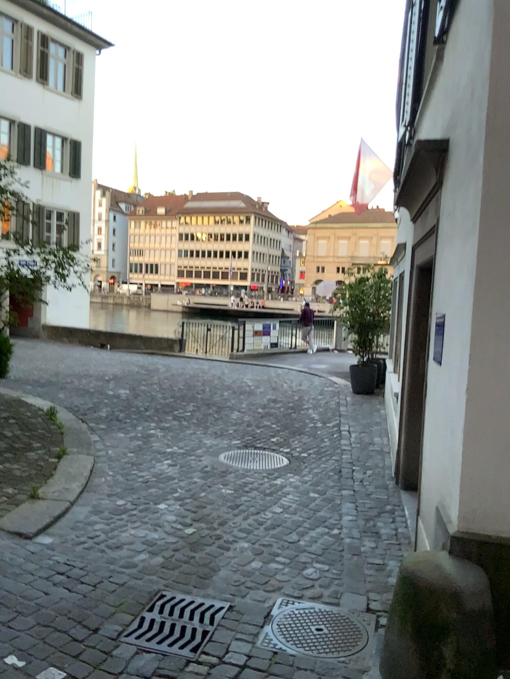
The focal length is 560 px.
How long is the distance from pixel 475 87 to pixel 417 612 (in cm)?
219

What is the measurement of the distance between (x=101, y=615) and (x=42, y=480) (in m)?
1.90

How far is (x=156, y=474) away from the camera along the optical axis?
4.81 m

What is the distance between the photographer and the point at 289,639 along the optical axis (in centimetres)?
263

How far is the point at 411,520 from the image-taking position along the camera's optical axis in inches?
164

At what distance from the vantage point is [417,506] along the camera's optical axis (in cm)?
358

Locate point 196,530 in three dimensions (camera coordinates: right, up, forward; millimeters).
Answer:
(-385, -1334, 3791)

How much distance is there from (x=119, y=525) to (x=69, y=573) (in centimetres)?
71

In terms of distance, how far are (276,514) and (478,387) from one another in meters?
2.31

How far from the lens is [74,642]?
8.03ft

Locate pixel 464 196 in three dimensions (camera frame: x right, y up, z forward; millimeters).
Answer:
(936, 603, 2506)

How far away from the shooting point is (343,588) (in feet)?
10.4

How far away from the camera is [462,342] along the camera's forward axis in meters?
2.46

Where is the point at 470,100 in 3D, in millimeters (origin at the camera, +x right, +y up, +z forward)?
(946, 1014, 2471)

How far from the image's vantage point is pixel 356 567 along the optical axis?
11.3 ft

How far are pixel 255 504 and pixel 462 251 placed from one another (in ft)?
8.74

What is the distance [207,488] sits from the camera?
4617 mm
